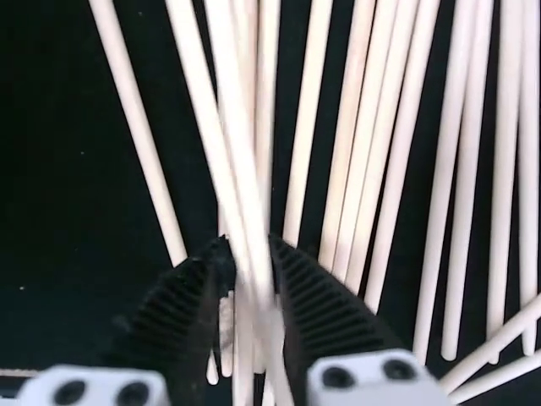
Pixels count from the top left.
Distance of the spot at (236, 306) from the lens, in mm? Depth: 137 millimeters.
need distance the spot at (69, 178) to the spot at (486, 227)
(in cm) I get 14.9 centimeters.
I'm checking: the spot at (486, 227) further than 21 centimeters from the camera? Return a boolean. false
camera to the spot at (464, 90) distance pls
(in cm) The depth is 12.1 centimeters.
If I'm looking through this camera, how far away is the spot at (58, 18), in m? Its depth is about 0.111 meters.
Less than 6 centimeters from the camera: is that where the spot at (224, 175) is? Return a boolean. false
